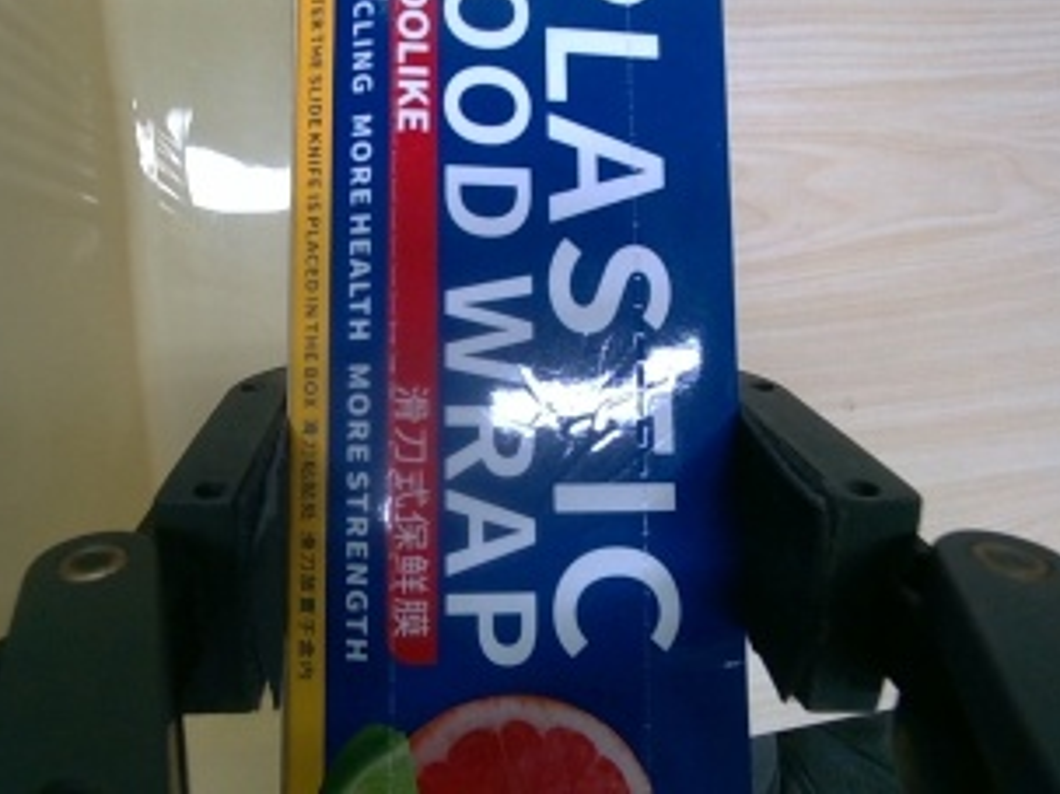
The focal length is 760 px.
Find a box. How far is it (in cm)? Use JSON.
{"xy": [519, 648], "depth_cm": 8.5}
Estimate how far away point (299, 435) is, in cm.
8.7
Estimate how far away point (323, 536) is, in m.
0.086
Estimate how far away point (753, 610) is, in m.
0.088
